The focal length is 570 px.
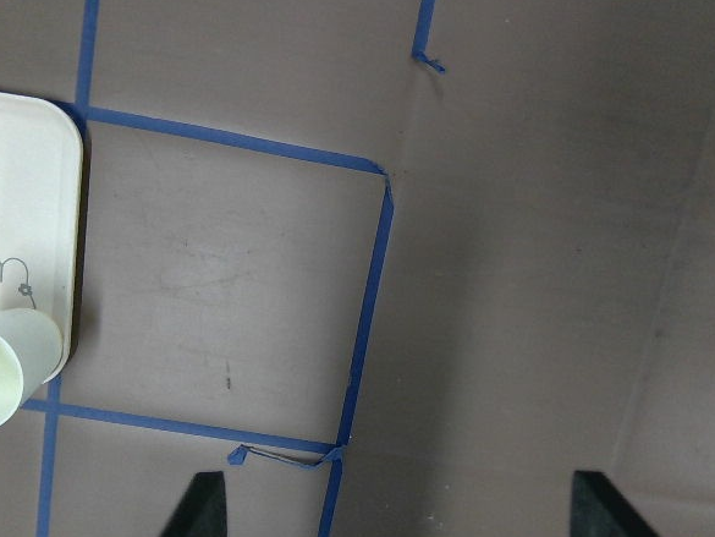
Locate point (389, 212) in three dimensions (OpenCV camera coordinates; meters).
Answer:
(0.025, -0.044, 0.447)

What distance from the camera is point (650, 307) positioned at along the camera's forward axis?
47.0 centimetres

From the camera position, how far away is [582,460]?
492 millimetres

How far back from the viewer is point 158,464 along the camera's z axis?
1.563 ft

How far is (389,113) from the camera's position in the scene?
43.4 centimetres

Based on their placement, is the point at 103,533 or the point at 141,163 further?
the point at 103,533

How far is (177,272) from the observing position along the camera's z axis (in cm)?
44.9

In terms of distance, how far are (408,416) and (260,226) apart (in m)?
0.201

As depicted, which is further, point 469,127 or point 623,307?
point 623,307

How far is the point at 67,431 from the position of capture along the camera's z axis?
469 millimetres

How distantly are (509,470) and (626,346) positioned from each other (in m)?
0.146

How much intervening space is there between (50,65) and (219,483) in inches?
15.56

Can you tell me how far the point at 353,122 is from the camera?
434 millimetres

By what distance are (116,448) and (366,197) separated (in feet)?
0.967

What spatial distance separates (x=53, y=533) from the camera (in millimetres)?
485

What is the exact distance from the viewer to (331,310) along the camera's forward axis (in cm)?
45.9

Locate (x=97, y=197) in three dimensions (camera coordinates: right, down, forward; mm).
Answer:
(-200, -55, 437)

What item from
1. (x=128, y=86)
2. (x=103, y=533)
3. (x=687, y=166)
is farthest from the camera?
(x=103, y=533)

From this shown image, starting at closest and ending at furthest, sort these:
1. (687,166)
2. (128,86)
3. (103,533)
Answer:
(128,86) → (687,166) → (103,533)

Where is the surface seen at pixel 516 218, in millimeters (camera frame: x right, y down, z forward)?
(127, -40, 452)

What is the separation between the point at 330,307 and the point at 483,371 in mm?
140

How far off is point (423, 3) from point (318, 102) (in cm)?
10.6

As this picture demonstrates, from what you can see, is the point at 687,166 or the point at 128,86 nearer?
the point at 128,86
